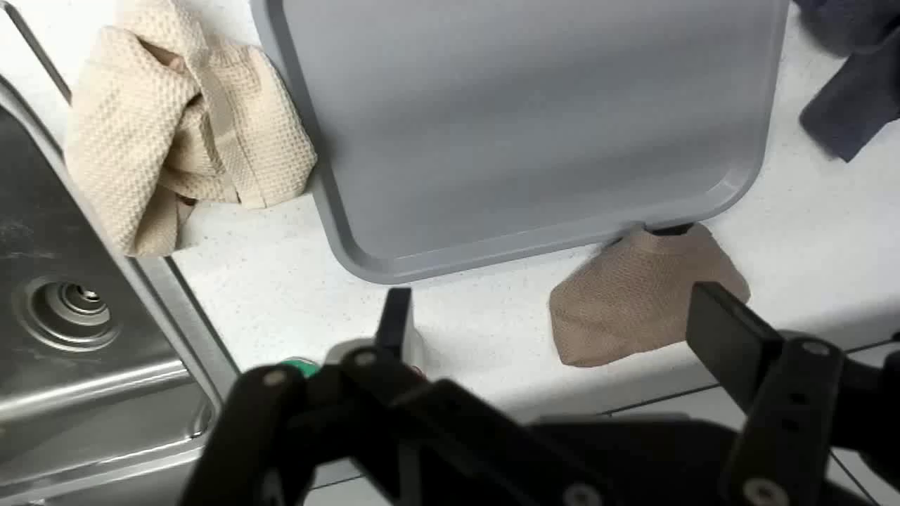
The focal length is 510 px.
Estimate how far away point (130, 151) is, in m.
0.364
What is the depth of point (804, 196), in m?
0.535
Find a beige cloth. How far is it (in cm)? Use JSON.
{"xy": [185, 128], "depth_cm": 36.9}
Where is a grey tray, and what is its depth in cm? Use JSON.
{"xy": [526, 125], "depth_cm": 45.3}
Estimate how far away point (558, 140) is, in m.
0.465
